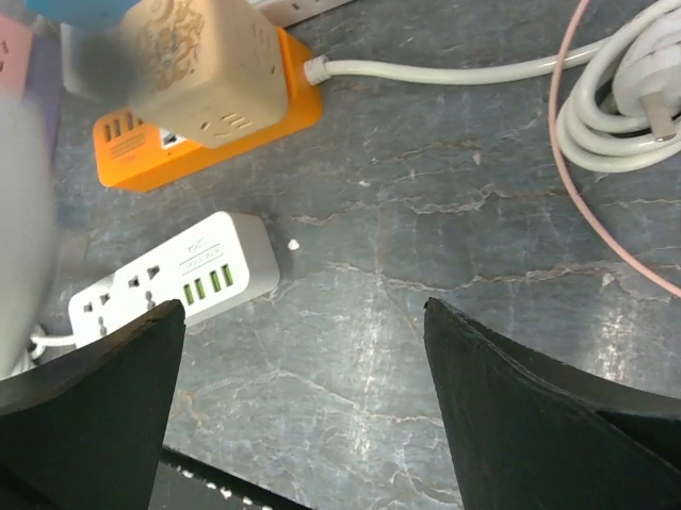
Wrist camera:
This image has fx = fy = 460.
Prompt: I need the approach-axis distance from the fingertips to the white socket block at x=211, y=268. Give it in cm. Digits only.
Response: 8.0

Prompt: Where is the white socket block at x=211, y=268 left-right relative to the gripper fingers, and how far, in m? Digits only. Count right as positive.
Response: -0.054

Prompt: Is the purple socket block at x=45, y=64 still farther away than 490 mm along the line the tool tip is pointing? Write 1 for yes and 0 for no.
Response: 0

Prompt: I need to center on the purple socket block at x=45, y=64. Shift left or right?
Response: left

